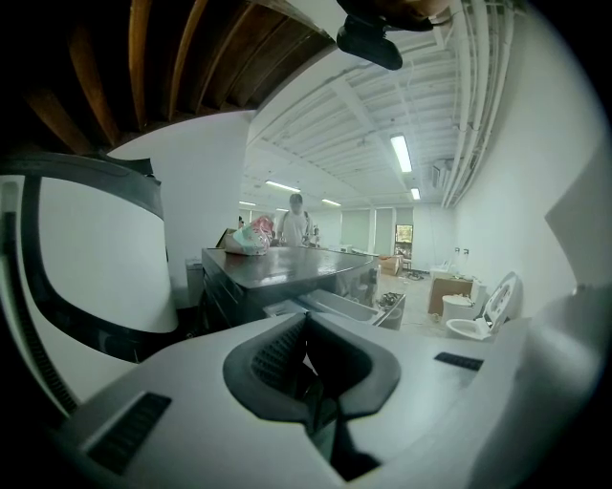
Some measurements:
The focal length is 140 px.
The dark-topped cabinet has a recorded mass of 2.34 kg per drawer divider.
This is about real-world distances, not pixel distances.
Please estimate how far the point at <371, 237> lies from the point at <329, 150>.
roughly 10.1 feet

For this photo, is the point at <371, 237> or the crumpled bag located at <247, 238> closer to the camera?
The crumpled bag located at <247, 238> is in front.

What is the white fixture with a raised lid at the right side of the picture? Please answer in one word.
Toilet

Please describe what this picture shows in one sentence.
A fisheye view from above a gripper shows a dark-topped cabinet with a bag on it, a person standing behind it, and toilets to the right in a white-walled room with fluorescent lights.

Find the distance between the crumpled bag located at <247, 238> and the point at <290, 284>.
1.1 feet

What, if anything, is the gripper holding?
Nothing visible

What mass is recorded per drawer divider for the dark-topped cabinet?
2.34 kg

